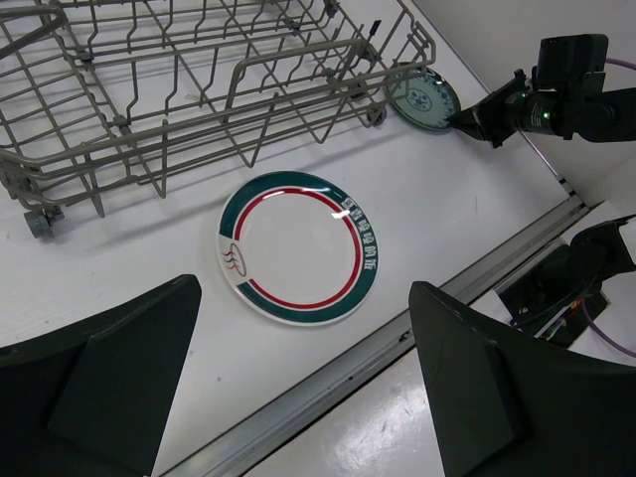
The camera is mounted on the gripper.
If the gripper's fingertips can go 200 millimeters, is the white plate @ x=296, y=252 close enough to reach in a straight line? (yes/no) no
To reach the white plate @ x=296, y=252, does the dish rack @ x=100, y=118 need to go left or right, judging by the image? right
The dish rack @ x=100, y=118 won't move. To reach it, does the white plate @ x=296, y=252 go up or down in the image? up
